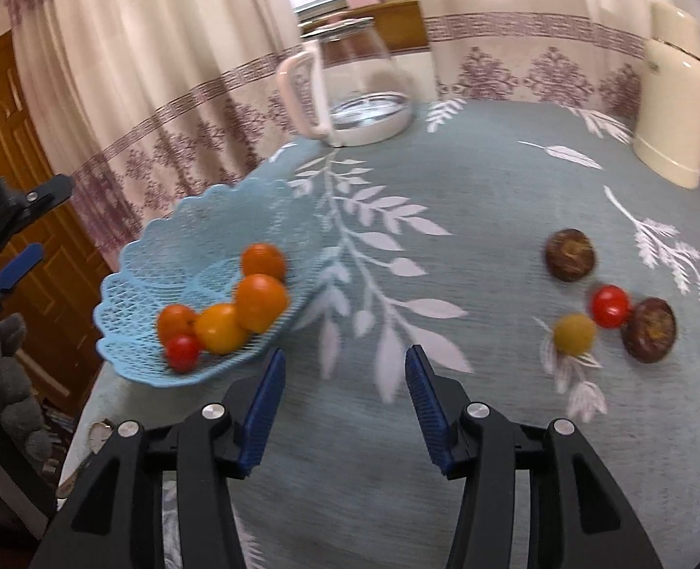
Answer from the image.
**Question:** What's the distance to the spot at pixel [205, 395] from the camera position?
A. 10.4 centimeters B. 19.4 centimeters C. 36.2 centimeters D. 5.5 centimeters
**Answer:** B

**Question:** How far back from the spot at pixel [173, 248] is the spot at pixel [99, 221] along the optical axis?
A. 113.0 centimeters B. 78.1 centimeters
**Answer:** B

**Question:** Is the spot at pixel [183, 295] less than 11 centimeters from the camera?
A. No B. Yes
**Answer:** A

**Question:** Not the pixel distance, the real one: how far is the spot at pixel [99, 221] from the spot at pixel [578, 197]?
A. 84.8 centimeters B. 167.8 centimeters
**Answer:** B

